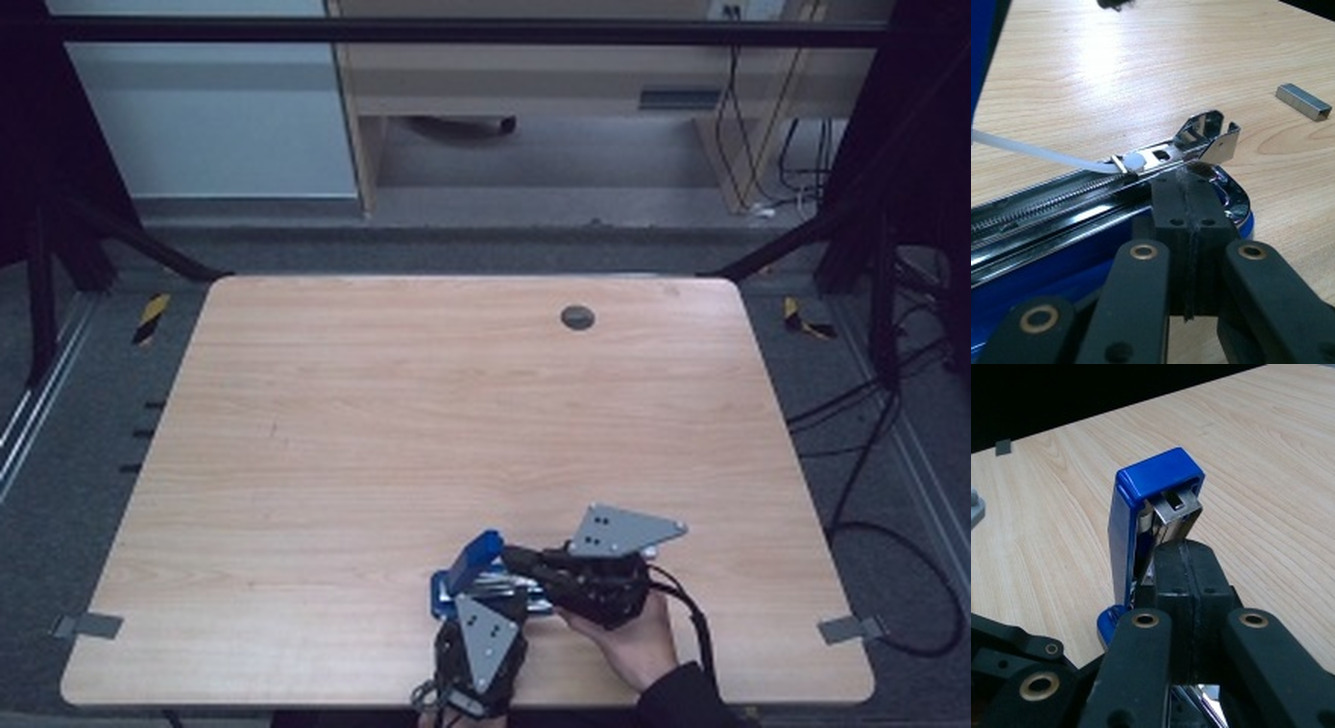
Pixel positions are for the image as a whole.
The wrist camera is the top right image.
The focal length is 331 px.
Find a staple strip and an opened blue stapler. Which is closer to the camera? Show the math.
Staple strip: at (1304, 100), depth: about 21.1 cm
Opened blue stapler: at (1050, 220), depth: about 9.0 cm
Comparison: 9.0 < 21.1
Answer: opened blue stapler
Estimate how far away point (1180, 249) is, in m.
0.08
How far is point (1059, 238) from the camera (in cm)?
9.0
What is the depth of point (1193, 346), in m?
0.10
